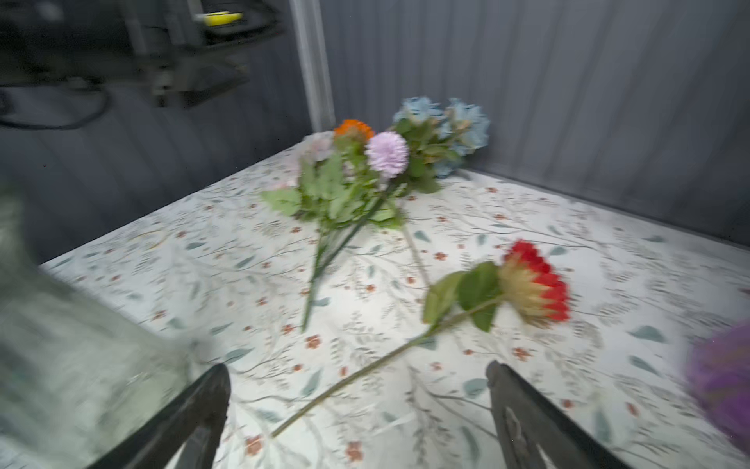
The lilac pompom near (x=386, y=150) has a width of 6.0 centimeters.
